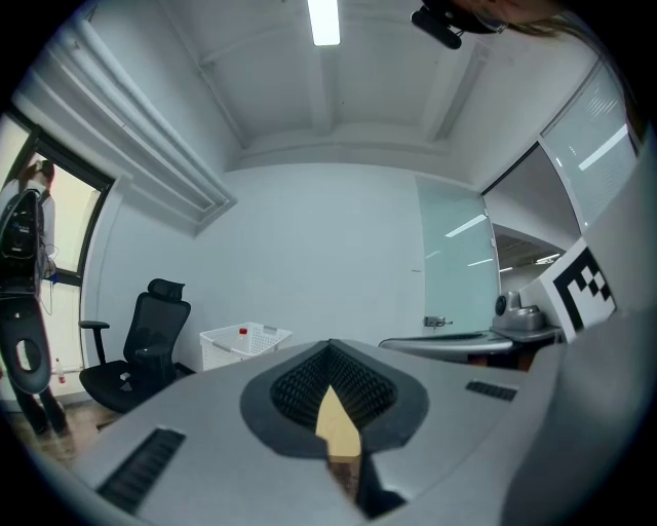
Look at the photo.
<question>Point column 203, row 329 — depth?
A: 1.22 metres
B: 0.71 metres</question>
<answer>A</answer>
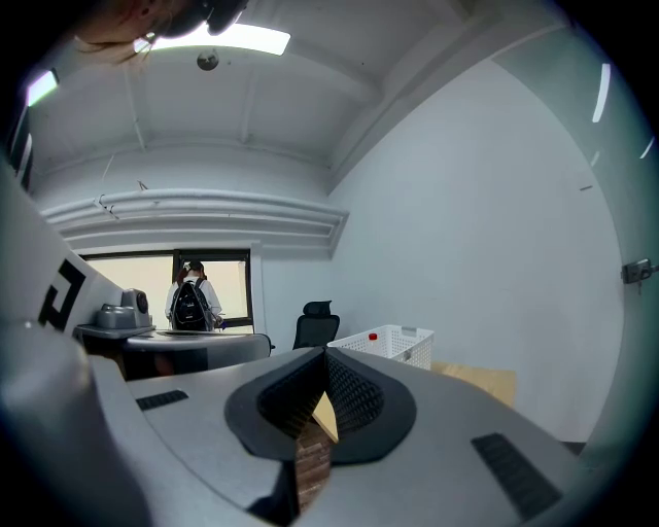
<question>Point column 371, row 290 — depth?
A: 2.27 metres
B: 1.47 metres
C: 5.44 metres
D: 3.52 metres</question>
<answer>B</answer>
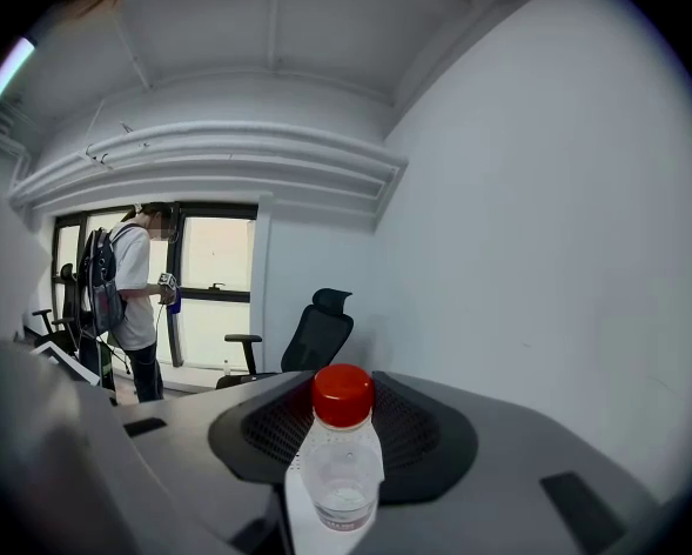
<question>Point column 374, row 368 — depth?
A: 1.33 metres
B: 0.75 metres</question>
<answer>A</answer>
